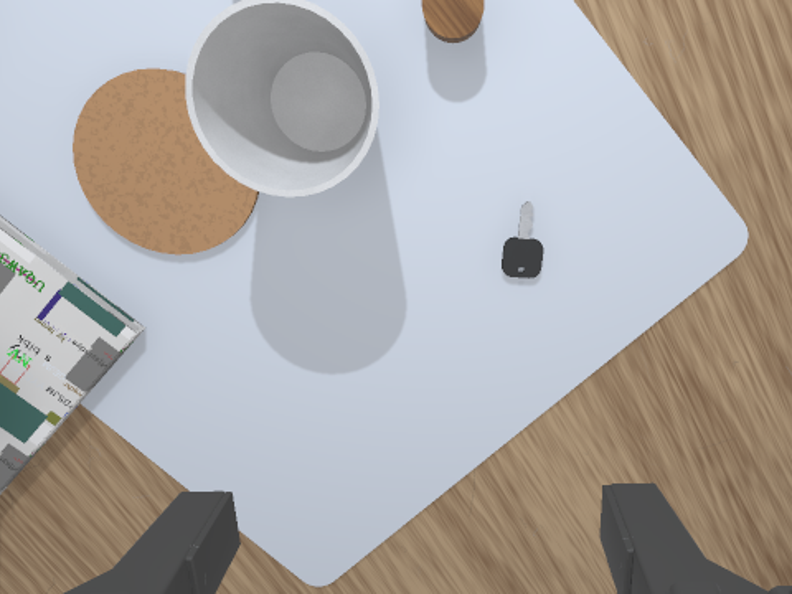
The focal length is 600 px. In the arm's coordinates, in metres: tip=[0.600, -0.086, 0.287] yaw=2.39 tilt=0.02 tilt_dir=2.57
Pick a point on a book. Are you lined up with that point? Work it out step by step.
Book: pixel (22, 340)
Going straight down, the gripper lands at: (440, 240)
Gap right in the image ≈ -0.248 m
Gap up in the image ≈ -0.051 m
Image right, in the arm's axes = (cos(yaw), sin(yaw)) = (cos(2.39), sin(2.39)) = (-0.731, 0.683)
Image up, in the arm's axes = (-sin(yaw), cos(yaw)) = (-0.683, -0.731)
Move = gap right × image right + gap up × image up = -0.248 × (-0.731, 0.683) + (-0.051) × (-0.683, -0.731) = (0.216, -0.132) m
Target = tip + move = (0.600, -0.086) + (0.216, -0.132) = (0.816, -0.218) m
Distance to move = √(0.216² + (-0.132)²) = 0.253 m
Lined up (within 0.02 m)? 0.253 ≥ 0.02, so no
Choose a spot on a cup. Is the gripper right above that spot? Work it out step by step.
Cup: pixel (282, 96)
Going straight down, the gripper lands at: (440, 240)
Gap right in the image ≈ -0.081 m
Gap up in the image ≈ 0.081 m
Image right, in the arm's axes = (cos(yaw), sin(yaw)) = (cos(2.39), sin(2.39)) = (-0.731, 0.683)
Image up, in the arm's axes = (-sin(yaw), cos(yaw)) = (-0.683, -0.731)
Move = gap right × image right + gap up × image up = -0.081 × (-0.731, 0.683) + 0.081 × (-0.683, -0.731) = (0.004, -0.115) m
Target = tip + move = (0.600, -0.086) + (0.004, -0.115) = (0.604, -0.201) m
Distance to move = √(0.004² + (-0.115)²) = 0.115 m
Lined up (within 0.02 m)? 0.115 ≥ 0.02, so no
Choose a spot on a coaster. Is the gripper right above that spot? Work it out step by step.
Coaster: pixel (154, 167)
Going straight down, the gripper lands at: (440, 240)
Gap right in the image ≈ -0.157 m
Gap up in the image ≈ 0.046 m
Image right, in the arm's axes = (cos(yaw), sin(yaw)) = (cos(2.39), sin(2.39)) = (-0.731, 0.683)
Image up, in the arm's axes = (-sin(yaw), cos(yaw)) = (-0.683, -0.731)
Move = gap right × image right + gap up × image up = -0.157 × (-0.731, 0.683) + 0.046 × (-0.683, -0.731) = (0.083, -0.141) m
Target = tip + move = (0.600, -0.086) + (0.083, -0.141) = (0.683, -0.227) m
Distance to move = √(0.083² + (-0.141)²) = 0.164 m
Lined up (within 0.02 m)? 0.164 ≥ 0.02, so no
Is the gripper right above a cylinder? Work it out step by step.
Cylinder: pixel (452, 18)
Going straight down, the gripper lands at: (440, 240)
Gap right in the image ≈ 0.011 m
Gap up in the image ≈ 0.116 m
Image right, in the arm's axes = (cos(yaw), sin(yaw)) = (cos(2.39), sin(2.39)) = (-0.731, 0.683)
Image up, in the arm's axes = (-sin(yaw), cos(yaw)) = (-0.683, -0.731)
Move = gap right × image right + gap up × image up = 0.011 × (-0.731, 0.683) + 0.116 × (-0.683, -0.731) = (-0.087, -0.077) m
Target = tip + move = (0.600, -0.086) + (-0.087, -0.077) = (0.513, -0.163) m
Distance to move = √((-0.087)² + (-0.077)²) = 0.116 m
Lined up (within 0.02 m)? 0.116 ≥ 0.02, so no
